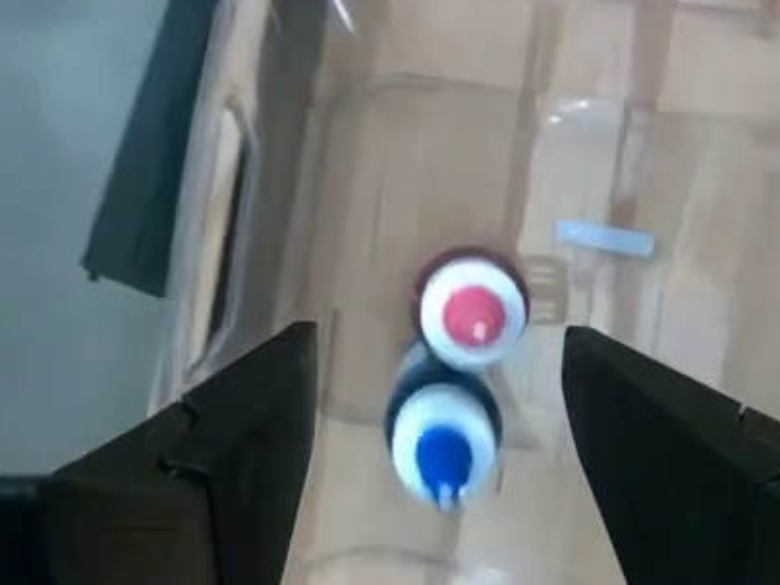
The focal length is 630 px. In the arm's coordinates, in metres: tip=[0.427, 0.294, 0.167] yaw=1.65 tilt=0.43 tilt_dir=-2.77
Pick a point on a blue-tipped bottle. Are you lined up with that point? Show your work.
Blue-tipped bottle: at (439, 437)
Where the gripper would land: (463, 334)
Gap right in the image ~ -0.006 m
Gap up in the image ~ -0.026 m
Image right, in the arm's axes = (cos(yaw), sin(yaw)) = (cos(1.65), sin(1.65)) = (-0.079, 0.997)
Image up, in the arm's axes = (-sin(yaw), cos(yaw)) = (-0.997, -0.079)
Move = gap right * image right + gap up * image up = -0.006 * (-0.079, 0.997) + (-0.026) * (-0.997, -0.079) = (0.026, -0.004) m
New position = tip + move = (0.427, 0.294) + (0.026, -0.004) = (0.453, 0.290) m
Length of the move = sqrt(0.026**2 + (-0.004)**2) = 0.026 m
Lined up (within 0.02 m)? 0.026 >= 0.02, so no
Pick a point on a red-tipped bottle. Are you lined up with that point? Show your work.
Red-tipped bottle: at (472, 313)
Where the gripper would land: (463, 334)
Gap right in the image ~ 0.002 m
Gap up in the image ~ 0.006 m
Image right, in the arm's axes = (cos(yaw), sin(yaw)) = (cos(1.65), sin(1.65)) = (-0.079, 0.997)
Image up, in the arm's axes = (-sin(yaw), cos(yaw)) = (-0.997, -0.079)
Move = gap right * image right + gap up * image up = 0.002 * (-0.079, 0.997) + 0.006 * (-0.997, -0.079) = (-0.006, 0.002) m
New position = tip + move = (0.427, 0.294) + (-0.006, 0.002) = (0.421, 0.296) m
Length of the move = sqrt((-0.006)**2 + 0.002**2) = 0.006 m
Lined up (within 0.02 m)? 0.006 < 0.02, so yes
